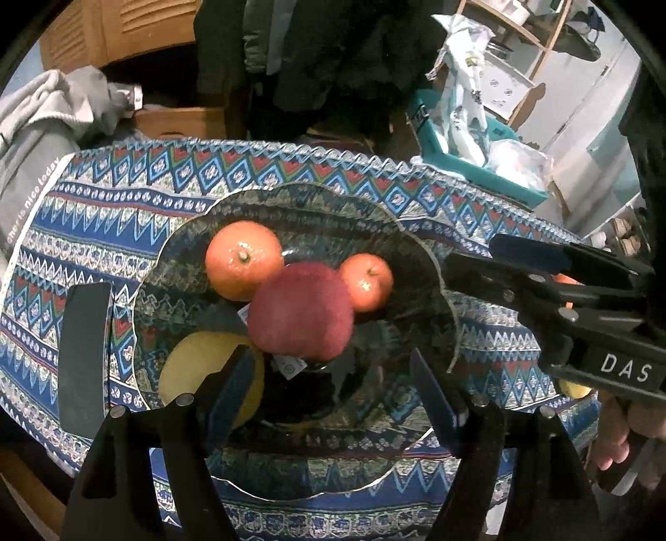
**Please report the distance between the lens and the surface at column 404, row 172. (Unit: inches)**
I'd estimate 11.2 inches.

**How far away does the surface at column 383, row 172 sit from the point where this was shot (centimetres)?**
I'd estimate 28.1 centimetres.

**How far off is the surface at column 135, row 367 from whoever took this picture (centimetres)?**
Roughly 13.4 centimetres from the viewpoint.

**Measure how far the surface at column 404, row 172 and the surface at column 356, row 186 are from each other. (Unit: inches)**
Around 2.7 inches.

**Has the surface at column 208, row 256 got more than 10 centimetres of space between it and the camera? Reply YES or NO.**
YES

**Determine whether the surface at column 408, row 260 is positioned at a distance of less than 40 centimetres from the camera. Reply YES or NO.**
YES

